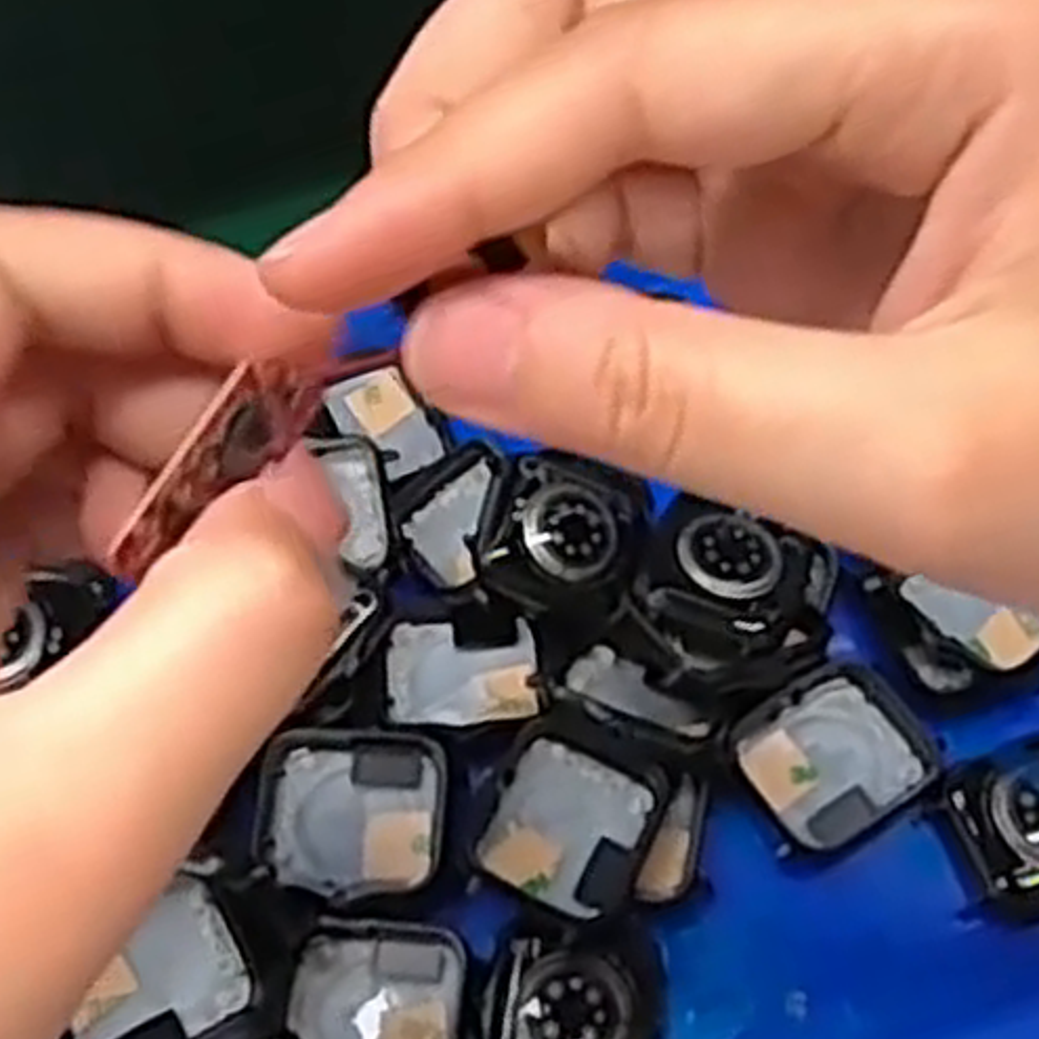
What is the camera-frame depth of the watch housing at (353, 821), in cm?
33.7
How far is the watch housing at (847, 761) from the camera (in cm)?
35.1
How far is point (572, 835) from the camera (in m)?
0.329
